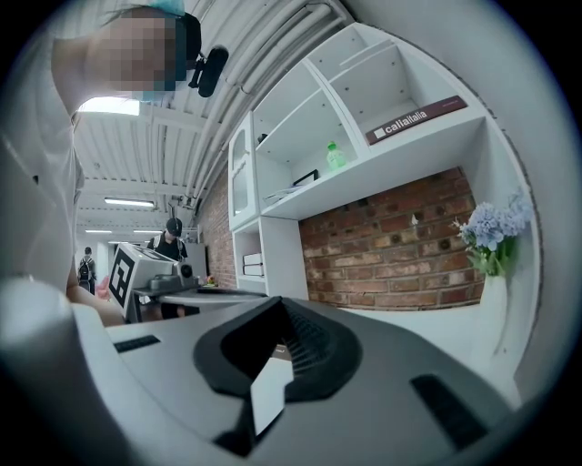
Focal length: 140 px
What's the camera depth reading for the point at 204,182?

2.16 m

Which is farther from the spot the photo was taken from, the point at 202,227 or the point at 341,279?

the point at 202,227

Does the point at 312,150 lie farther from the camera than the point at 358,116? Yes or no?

yes

